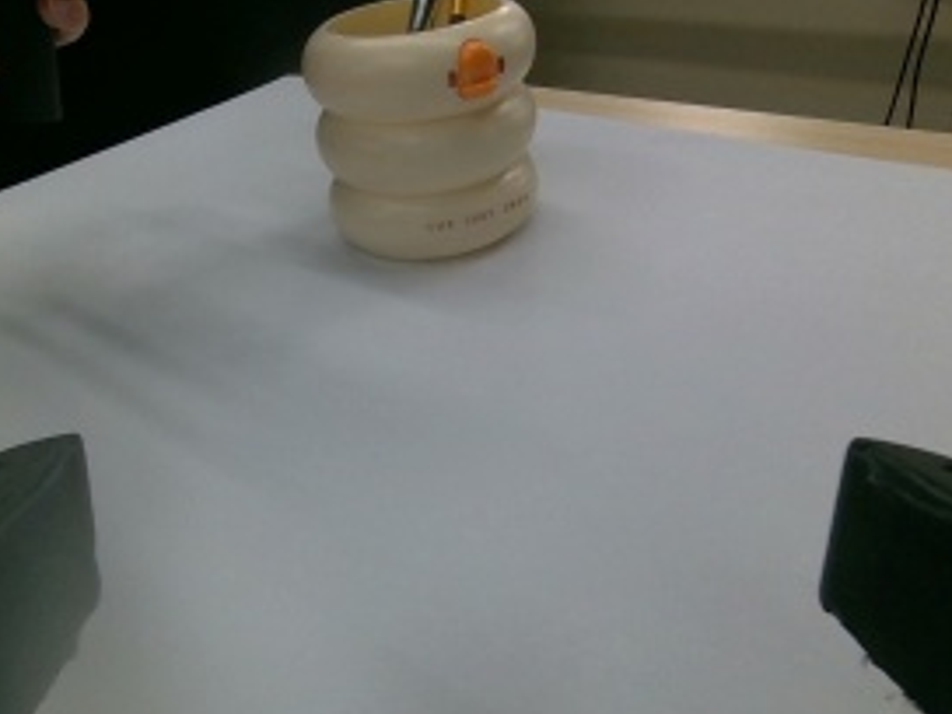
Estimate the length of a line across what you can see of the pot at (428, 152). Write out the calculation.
True size ≈ 9.7 cm
Opposite edges: (315, 130), (532, 122)
Size in the image = √((532 - 315)² + (130 - 122)²) = 217 px
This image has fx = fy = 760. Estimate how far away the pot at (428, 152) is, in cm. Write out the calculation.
Depth = focal length × true size / size in the image = 760 × 9.7 / 217 = 34.0 cm
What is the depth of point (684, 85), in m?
1.473
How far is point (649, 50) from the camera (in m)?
1.482
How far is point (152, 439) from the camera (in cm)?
27.8
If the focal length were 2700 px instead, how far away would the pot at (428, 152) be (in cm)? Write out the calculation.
Depth = focal length × true size / size in the image = 2700 × 9.7 / 217 = 120.7 cm
